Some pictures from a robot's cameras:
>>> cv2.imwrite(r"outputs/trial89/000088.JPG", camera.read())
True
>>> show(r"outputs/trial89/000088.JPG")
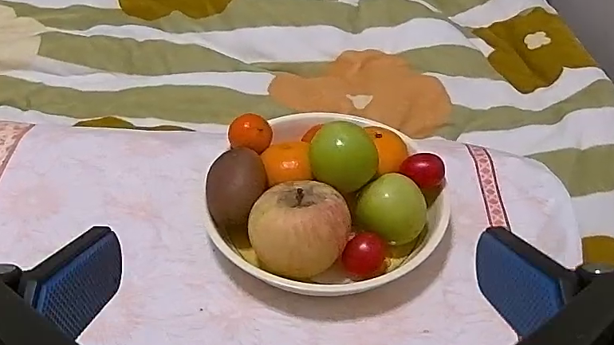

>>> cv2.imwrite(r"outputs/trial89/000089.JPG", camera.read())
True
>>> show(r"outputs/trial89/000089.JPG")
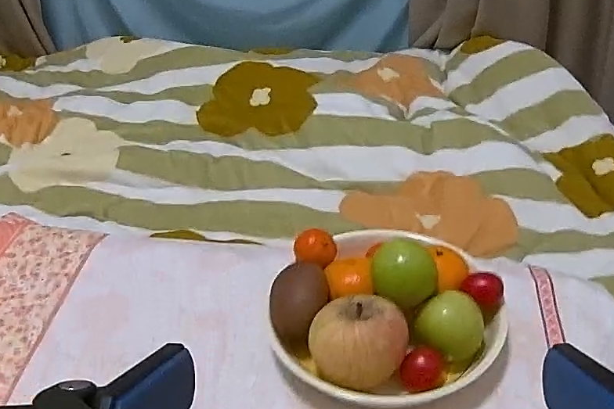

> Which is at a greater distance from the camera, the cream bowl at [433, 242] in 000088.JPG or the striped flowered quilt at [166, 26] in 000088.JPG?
striped flowered quilt
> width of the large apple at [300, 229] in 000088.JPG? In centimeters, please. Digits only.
7
